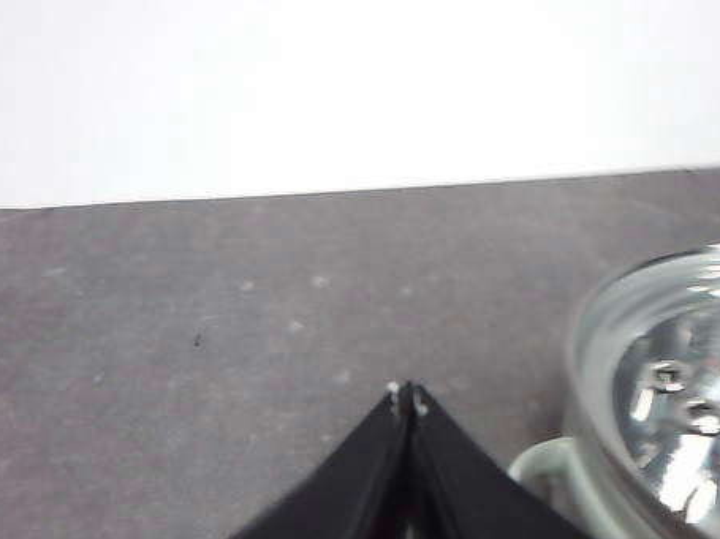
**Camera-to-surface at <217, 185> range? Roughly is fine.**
0.83 m

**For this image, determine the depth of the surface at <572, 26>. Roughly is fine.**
0.75 m

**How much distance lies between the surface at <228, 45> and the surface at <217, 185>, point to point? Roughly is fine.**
0.16 m

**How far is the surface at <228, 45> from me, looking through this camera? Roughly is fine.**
0.75 m

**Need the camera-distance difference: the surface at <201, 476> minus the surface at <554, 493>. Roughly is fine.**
0.17 m

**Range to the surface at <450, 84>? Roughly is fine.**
0.78 m

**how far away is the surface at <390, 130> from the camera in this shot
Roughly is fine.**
0.80 m

